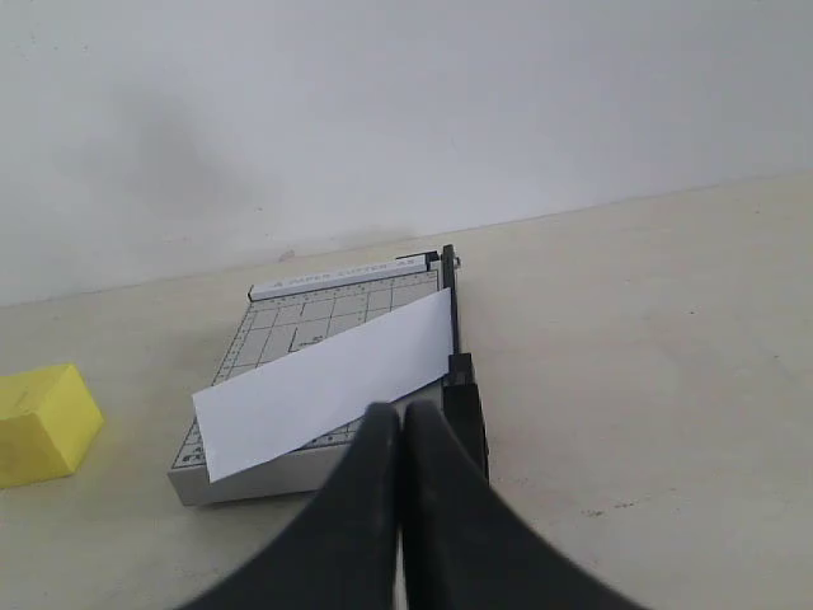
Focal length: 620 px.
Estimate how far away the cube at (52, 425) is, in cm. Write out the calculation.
True span ≈ 8.4 cm
Edge pixels: (52, 366), (52, 479)
Span in pixels = 479 − 366 = 113 px
Depth = focal length × true span / span in pixels = 620 × 8.4 / 113 = 46.1 cm
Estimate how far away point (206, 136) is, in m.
0.655
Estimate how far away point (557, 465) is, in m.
0.373
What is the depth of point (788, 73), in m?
0.588
